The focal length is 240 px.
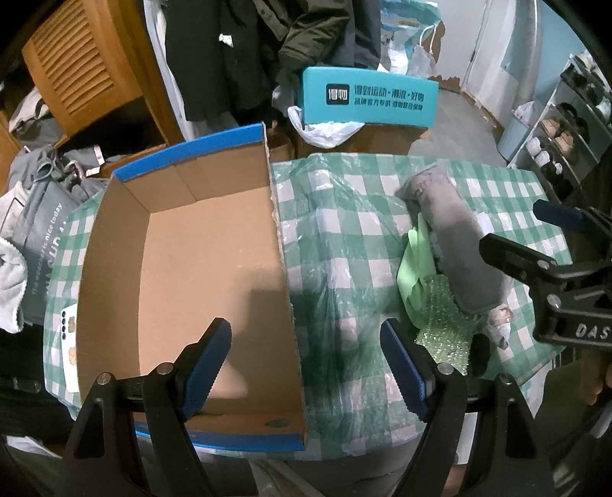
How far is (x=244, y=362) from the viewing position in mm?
240

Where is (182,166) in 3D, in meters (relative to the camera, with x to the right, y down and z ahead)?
(-0.157, -0.118, 0.257)

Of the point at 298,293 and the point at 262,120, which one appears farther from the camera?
the point at 262,120

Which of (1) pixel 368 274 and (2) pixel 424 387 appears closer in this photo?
(2) pixel 424 387

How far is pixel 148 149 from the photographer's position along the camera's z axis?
24.29 inches

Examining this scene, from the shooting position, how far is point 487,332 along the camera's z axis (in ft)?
0.70

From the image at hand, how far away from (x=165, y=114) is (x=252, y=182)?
0.55 meters

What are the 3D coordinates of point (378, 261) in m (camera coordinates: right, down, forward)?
(0.091, 0.004, 0.282)

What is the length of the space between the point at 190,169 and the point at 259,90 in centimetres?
33.7

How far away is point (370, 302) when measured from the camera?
0.26 metres

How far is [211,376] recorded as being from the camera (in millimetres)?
82

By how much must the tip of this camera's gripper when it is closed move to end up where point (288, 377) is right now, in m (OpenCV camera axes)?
(-0.017, 0.096, 0.101)

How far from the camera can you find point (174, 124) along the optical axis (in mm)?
592

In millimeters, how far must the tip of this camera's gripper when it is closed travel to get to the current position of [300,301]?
132

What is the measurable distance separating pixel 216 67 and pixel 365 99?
34.5 centimetres

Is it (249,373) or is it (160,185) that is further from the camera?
(160,185)

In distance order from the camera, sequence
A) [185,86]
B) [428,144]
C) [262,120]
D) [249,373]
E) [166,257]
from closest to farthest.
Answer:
[249,373] < [166,257] < [185,86] < [262,120] < [428,144]

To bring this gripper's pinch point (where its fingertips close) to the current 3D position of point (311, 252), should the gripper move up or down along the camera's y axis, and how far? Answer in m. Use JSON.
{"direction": "up", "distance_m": 0.041}

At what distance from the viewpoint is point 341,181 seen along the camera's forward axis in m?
0.32

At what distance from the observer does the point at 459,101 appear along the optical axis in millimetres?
1155

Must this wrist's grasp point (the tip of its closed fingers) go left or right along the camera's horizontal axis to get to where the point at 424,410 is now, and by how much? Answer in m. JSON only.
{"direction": "right", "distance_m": 0.040}

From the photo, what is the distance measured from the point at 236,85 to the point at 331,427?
0.65 meters

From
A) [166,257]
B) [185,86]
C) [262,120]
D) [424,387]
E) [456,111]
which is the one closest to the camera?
[424,387]

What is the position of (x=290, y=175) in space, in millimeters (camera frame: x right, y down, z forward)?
(-21, -121, 329)

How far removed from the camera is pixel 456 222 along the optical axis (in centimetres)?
23.1

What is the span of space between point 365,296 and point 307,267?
0.07 m

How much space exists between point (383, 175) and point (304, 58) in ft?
0.96
